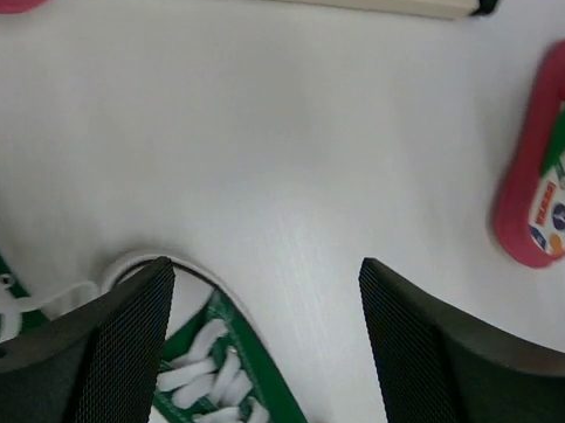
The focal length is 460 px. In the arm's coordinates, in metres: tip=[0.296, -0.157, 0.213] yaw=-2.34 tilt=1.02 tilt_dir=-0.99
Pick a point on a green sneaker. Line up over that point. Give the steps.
Green sneaker: pixel (240, 396)
Going straight down, the gripper lands at: (181, 263)
Offset right in the picture: about 0.033 m
Offset up in the picture: about -0.083 m
Picture right, in the arm's axes = (cos(yaw), sin(yaw)) = (cos(-2.34), sin(-2.34)) = (-0.696, -0.718)
Picture up, in the arm's axes = (-sin(yaw), cos(yaw)) = (0.718, -0.696)
Move = offset right * picture right + offset up * picture up = 0.033 * (-0.696, -0.718) + (-0.083) * (0.718, -0.696) = (-0.083, 0.034) m
New position = tip + move = (0.296, -0.157) + (-0.083, 0.034) = (0.213, -0.123) m
Length of the move = sqrt((-0.083)^2 + 0.034^2) = 0.090 m
Lined up to begin with (within 0.02 m)? 0.090 >= 0.02, so no
